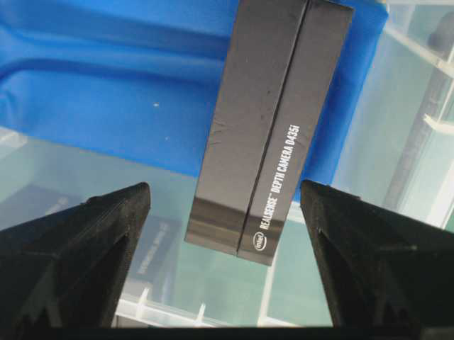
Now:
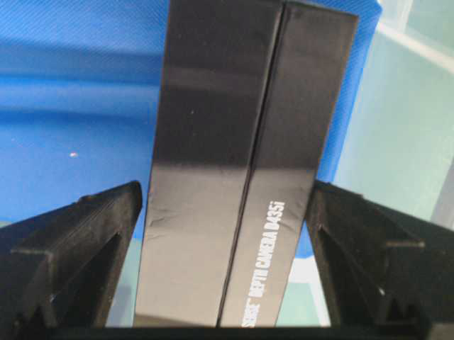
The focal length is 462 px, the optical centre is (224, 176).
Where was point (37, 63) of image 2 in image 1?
[139, 34]
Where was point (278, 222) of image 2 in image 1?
[294, 140]
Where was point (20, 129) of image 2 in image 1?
[120, 82]
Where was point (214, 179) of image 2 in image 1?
[256, 106]
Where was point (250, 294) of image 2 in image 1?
[271, 190]
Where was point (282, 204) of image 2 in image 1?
[298, 127]
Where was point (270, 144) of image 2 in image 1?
[293, 85]
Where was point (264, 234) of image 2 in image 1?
[284, 147]
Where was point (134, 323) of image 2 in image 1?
[192, 204]
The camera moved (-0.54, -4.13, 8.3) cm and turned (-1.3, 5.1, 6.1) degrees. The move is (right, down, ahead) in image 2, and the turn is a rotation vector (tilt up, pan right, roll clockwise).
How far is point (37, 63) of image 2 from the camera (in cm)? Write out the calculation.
Match in image 1: (139, 34)
Lens distortion: small
Corrected for the turn = (139, 34) rotated by (1.3, -5.1, -6.1) degrees = (79, 32)
Disparity in x = 79 - 37 = 42 px
Pixels from centre = 79 - 224 = -145 px
Depth = (focal length * move right - pixels from centre * move ahead) / disparity = (462 * (-0.54) - (-145) * 8.3) / 42 = (-249.48 - (-1203.5)) / 42 = 954.02 / 42 = 22.7 cm
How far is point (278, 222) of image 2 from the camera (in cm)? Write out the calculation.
Match in image 1: (294, 140)
Lens distortion: small
Corrected for the turn = (294, 140) rotated by (1.3, -5.1, -6.1) degrees = (248, 125)
Disparity in y = 125 - 222 = -97 px
Pixels from centre = 125 - 176 = -51 px
Depth = (focal length * move down - pixels from centre * move ahead) / disparity = (462 * (-4.13) - (-51) * 8.3) / (-97) = (-1908.06 - (-423.3)) / (-97) = -1484.76 / (-97) = 15.3 cm
